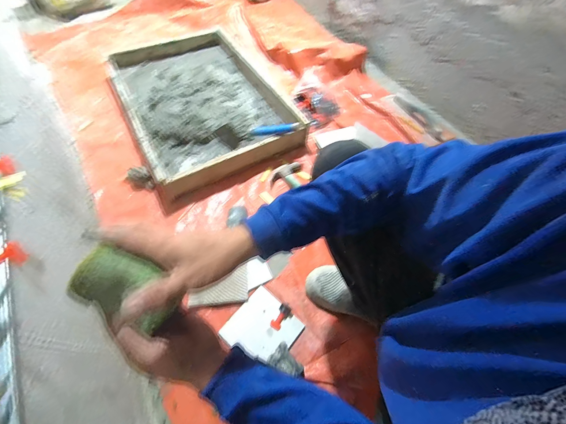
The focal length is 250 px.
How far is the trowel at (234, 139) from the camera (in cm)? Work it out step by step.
Edges: (215, 130), (304, 128)
Physical size ≈ 29.9 cm
Size in the image = √((304 − 215)² + (130 − 128)²) = 89 px
Depth = focal length × physical size ÷ size in the image = 250 × 29.9 ÷ 89 = 84.0 cm
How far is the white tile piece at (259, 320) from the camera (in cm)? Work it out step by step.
Edges: (276, 298), (231, 347)
Physical size ≈ 16.2 cm
Size in the image = √((276 − 231)² + (347 − 298)²) = 67 px
Depth = focal length × physical size ÷ size in the image = 250 × 16.2 ÷ 67 = 60.4 cm
